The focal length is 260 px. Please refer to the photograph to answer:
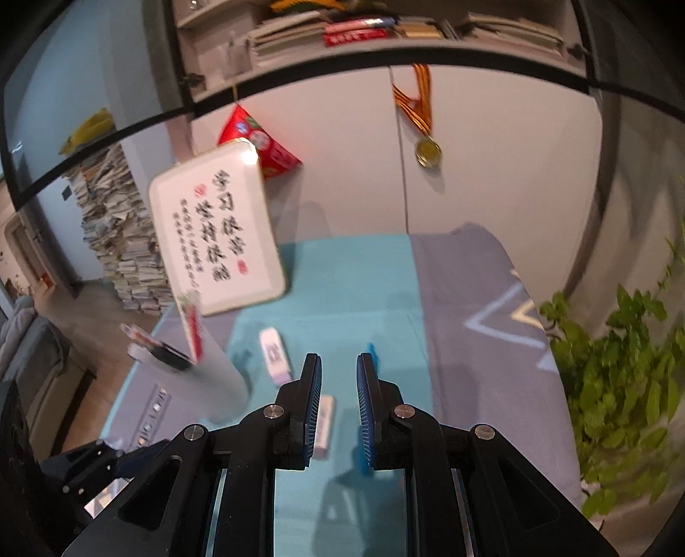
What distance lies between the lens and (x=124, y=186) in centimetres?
69.9

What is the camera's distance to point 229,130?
0.456 m

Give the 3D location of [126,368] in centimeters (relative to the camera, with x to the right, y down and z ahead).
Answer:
(-111.2, 39.5, 100.0)

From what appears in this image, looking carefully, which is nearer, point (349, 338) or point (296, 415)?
point (296, 415)

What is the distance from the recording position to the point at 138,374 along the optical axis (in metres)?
0.305

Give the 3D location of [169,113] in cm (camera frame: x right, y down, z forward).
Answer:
(-41.4, -43.5, 42.8)

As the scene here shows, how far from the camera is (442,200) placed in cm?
56.1

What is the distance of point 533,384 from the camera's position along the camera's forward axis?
208 millimetres

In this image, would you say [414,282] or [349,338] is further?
[414,282]

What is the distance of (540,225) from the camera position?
20.70 inches

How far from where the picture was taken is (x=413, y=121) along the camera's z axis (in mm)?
435

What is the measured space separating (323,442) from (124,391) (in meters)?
0.322

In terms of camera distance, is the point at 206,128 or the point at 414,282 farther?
the point at 206,128

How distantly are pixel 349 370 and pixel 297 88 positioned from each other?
1.824ft

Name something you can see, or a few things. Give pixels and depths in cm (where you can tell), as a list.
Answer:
- cup [213, 377]: 21.1 cm
- white eraser [323, 421]: 22.6 cm
- green plant [620, 385]
- blue pen [370, 347]

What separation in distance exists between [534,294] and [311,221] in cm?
71.0

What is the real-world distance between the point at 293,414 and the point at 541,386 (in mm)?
264

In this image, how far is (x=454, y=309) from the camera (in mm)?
305
